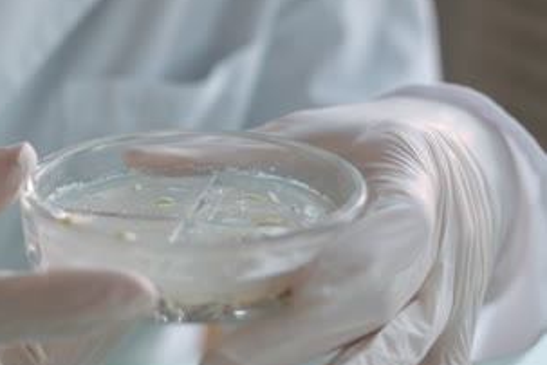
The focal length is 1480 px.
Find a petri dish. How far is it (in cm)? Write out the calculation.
Location: (190, 214)
Edge pixels: (24, 210), (352, 217)
Span in pixels = √((352 − 24)² + (217 − 210)²) = 328 px
Actual span ≈ 9.3 cm
Depth = focal length × actual span / span in pixels = 1480 × 9.3 / 328 = 42.0 cm
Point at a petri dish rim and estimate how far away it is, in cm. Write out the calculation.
Location: (204, 246)
Edge pixels: (24, 181), (363, 196)
Span in pixels = √((363 − 24)² + (196 − 181)²) = 339 px
Actual span ≈ 9.2 cm
Depth = focal length × actual span / span in pixels = 1480 × 9.2 / 339 = 40.2 cm
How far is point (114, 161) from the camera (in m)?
0.46
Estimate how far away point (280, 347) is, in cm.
41.0
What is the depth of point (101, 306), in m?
0.38
